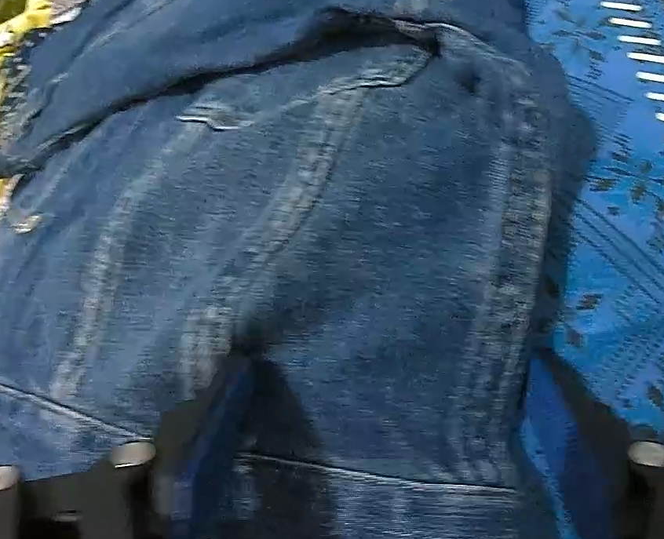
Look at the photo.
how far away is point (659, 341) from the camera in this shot ~94 mm.
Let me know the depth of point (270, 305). ~122 mm.
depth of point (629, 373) ~96 mm.
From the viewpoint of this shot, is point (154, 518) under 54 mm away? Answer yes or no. No.
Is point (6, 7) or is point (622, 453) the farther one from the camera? Point (6, 7).
